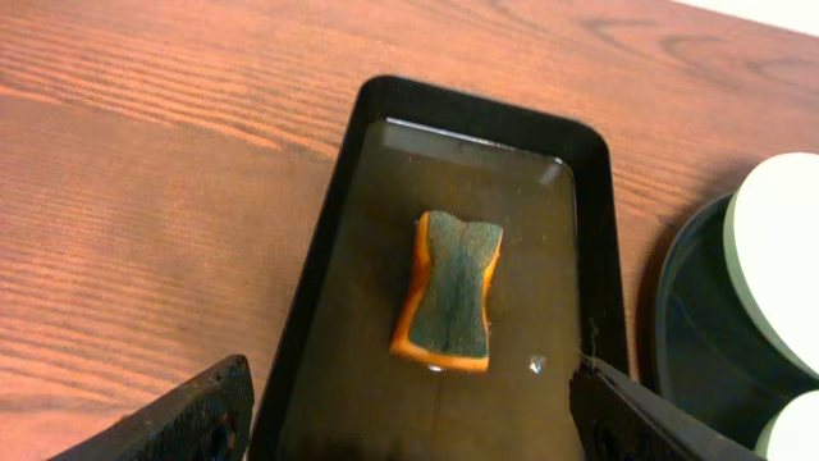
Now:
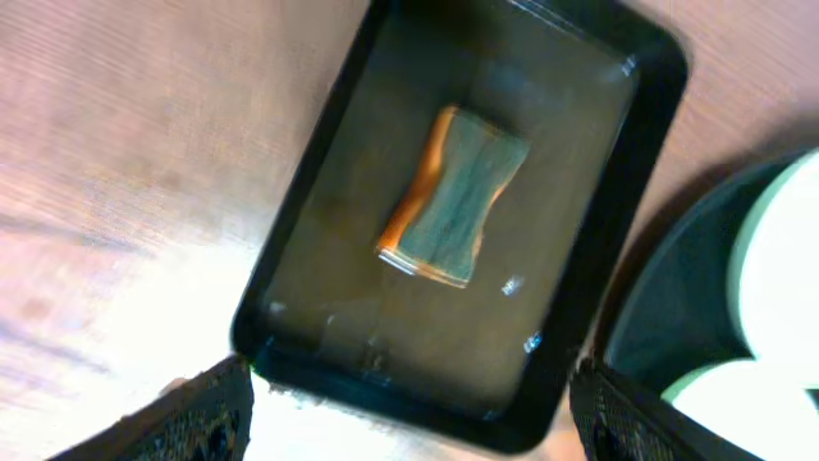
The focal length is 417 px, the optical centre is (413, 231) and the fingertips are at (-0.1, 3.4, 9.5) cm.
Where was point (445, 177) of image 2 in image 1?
[436, 266]
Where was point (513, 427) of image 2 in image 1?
out of view
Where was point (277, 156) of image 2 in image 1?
[280, 288]
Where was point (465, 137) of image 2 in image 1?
[443, 229]
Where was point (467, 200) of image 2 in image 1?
[462, 282]
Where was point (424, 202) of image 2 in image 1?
[422, 293]
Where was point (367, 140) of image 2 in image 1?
[359, 262]
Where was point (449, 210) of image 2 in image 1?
[447, 295]
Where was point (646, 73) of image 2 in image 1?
[575, 162]
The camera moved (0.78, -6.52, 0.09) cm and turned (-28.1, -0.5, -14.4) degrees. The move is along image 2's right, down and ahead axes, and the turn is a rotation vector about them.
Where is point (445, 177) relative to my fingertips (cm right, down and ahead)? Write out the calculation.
Same point in image 1: (436, 266)
Lens distortion: small
With the camera's turn undone = (436, 266) rotated by (28.1, 0.5, 14.4) degrees = (459, 60)
Shift in y = 60 - 177 = -117 px
Pixels from centre = 60 - 231 = -171 px
Depth = (focal length · move down - pixels from centre · move ahead) / shift = (417 · (-6.52) - (-171) · 0.09) / (-117) = (-2718.84 - (-15.39)) / (-117) = -2703.45 / (-117) = 23.1 cm
Right of the camera = (x - centre x) · depth / focal length = (445 - 413) · 23.1 / 417 = 1.8 cm
Down from the camera = (y - centre y) · depth / focal length = (177 - 231) · 23.1 / 417 = -3.0 cm
From the fingertips = (right, down, depth) - fingertips = (1.8, -3.0, 23.1) - (-0.1, 3.4, 9.5) = (1.9, -6.4, 13.6) cm
Between the fingers? no
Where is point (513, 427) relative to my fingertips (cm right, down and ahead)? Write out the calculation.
Same point in image 1: out of view, so can't triangulate
Depth by eye ≈ 26.7 cm
Right of the camera = (x - centre x) · depth / focal length = (513 - 413) · 26.7 / 417 = 6.4 cm
Down from the camera = (y - centre y) · depth / focal length = (427 - 231) · 26.7 / 417 = 12.5 cm
From the fingertips = (right, down, depth) - fingertips = (6.4, 12.5, 26.7) - (-0.1, 3.4, 9.5) = (6.5, 9.1, 17.2) cm
Between the fingers? no
